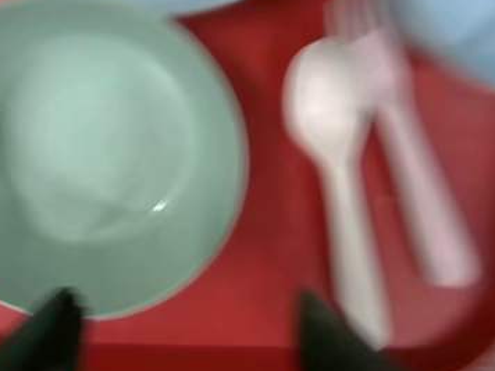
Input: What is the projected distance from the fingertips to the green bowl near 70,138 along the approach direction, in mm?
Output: Close to 108 mm.
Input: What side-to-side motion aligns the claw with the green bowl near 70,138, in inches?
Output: 2.0 in to the left, approximately.
